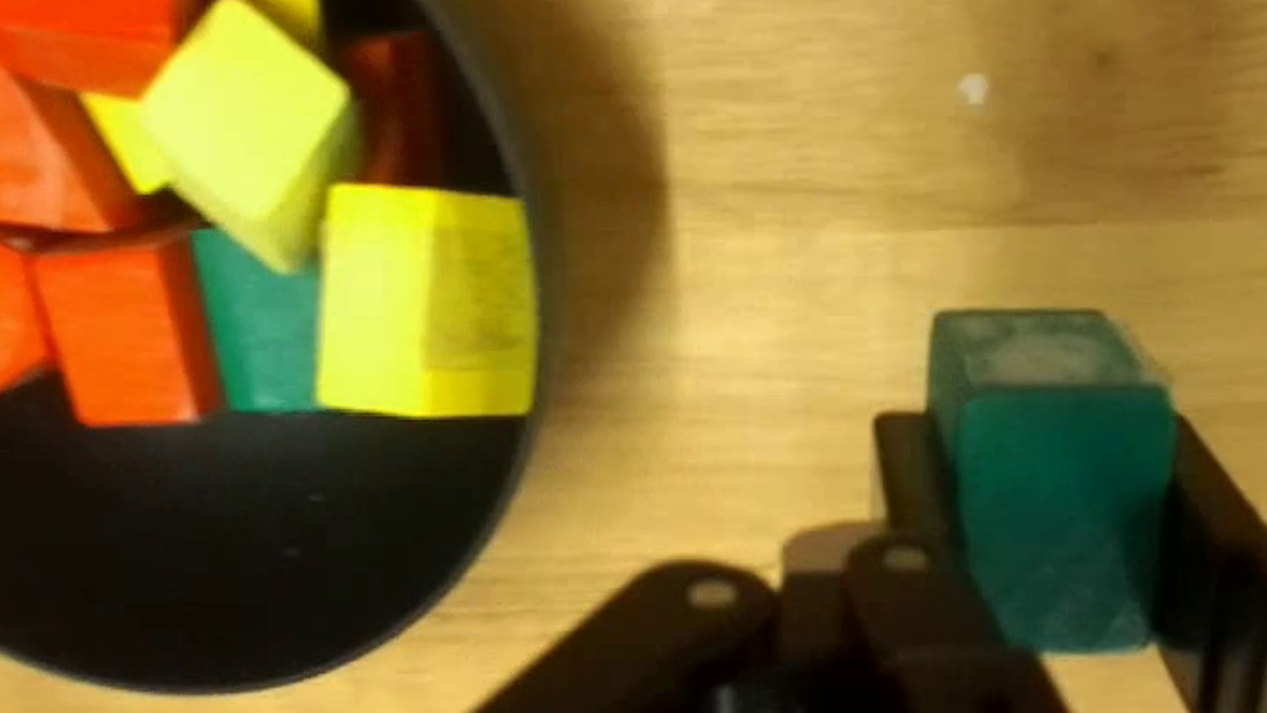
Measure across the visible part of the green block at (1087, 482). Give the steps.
True span ~ 2.5 cm
Opposite edges: (949, 482), (1171, 482)
Span in pixels = 1171 - 949 = 222 px
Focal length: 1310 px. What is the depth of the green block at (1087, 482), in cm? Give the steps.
Depth = focal length * true span / span in pixels = 1310 * 2.5 / 222 = 14.8 cm
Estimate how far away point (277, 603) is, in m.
0.28
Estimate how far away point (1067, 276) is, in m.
0.28
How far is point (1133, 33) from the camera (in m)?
0.26
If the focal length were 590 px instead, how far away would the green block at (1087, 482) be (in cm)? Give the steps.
Depth = focal length * true span / span in pixels = 590 * 2.5 / 222 = 6.6 cm
